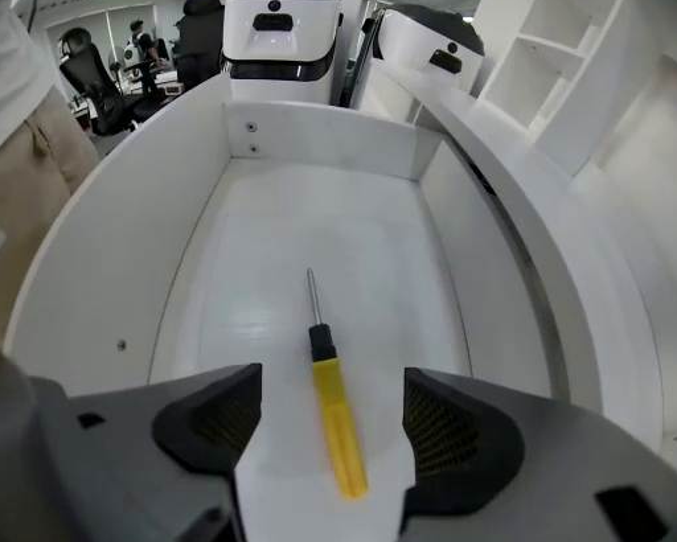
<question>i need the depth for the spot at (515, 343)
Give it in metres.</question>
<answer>0.119 metres</answer>
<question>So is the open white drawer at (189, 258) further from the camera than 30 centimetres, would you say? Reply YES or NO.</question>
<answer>NO</answer>
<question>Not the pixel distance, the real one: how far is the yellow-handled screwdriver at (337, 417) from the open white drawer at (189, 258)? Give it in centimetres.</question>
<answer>18.5 centimetres</answer>
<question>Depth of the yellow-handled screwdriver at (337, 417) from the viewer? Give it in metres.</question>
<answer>0.108 metres</answer>
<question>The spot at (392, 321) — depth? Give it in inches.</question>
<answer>6.5 inches</answer>
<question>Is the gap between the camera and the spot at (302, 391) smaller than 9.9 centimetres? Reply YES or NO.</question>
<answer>NO</answer>
